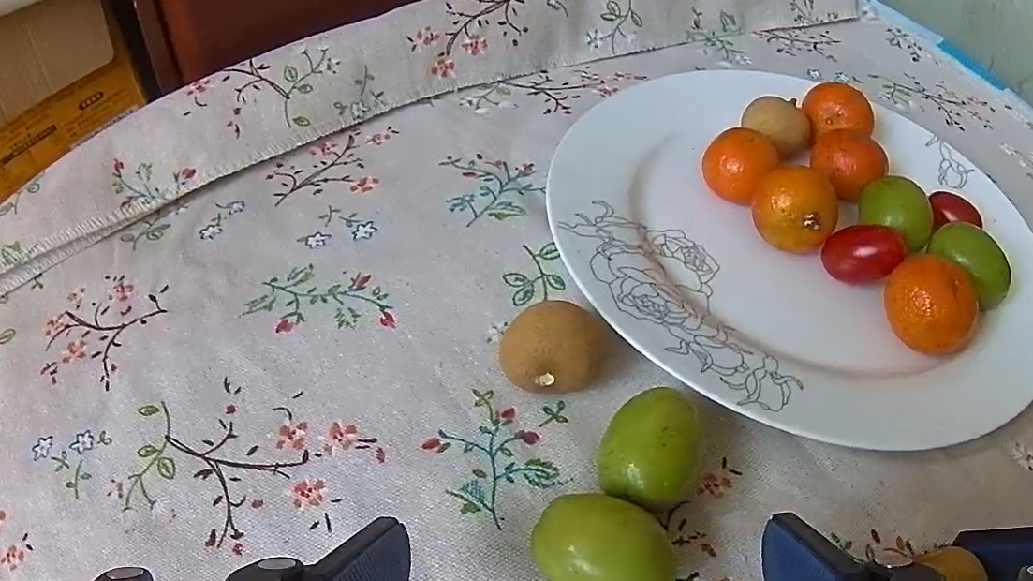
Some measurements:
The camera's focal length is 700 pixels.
Question: between the green fruit at (597, 546) and the white plate which is further from camera
Tell me briefly.
Answer: The white plate, it's more distant.

Question: the brown fruit at (555, 343), width
Tell me briefly.
Answer: It measures about 3.1 centimeters.

